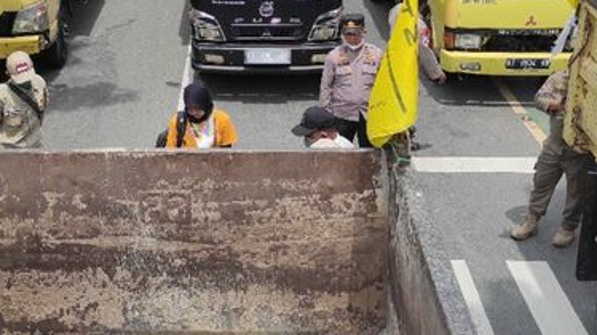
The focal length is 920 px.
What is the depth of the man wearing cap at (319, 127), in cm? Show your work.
Opposite edges: (291, 130), (355, 146)
True span ≈ 42.1 cm
Apparent span = √((355 − 291)² + (146 − 130)²) = 66 px
Depth = focal length × true span / apparent span = 920 × 42.1 / 66 = 586.8 cm
